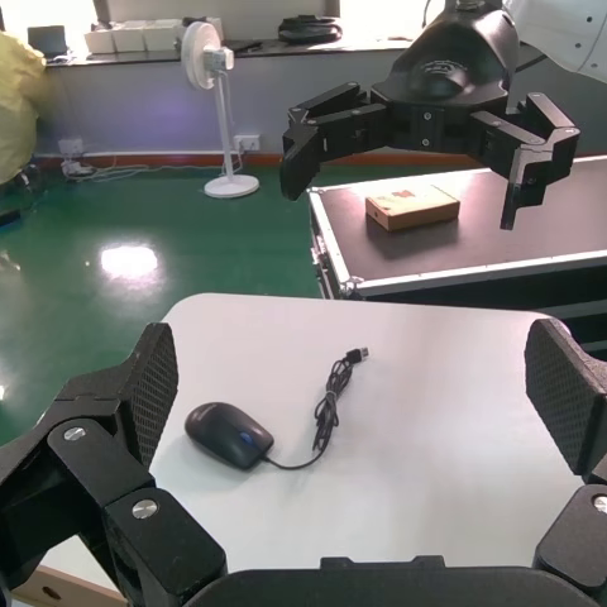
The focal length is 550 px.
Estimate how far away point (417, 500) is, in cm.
57.7
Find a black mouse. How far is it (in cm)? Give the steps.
Location: (221, 429)
Edges: (213, 454), (242, 413)
Span in the image = sqrt((242 - 213)^2 + (454 - 413)^2) = 50 px
True span ≈ 5.7 cm
Distance = focal length * true span / span in the image = 550 * 5.7 / 50 = 62.7 cm
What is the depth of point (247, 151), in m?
3.611
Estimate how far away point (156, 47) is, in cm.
328.3
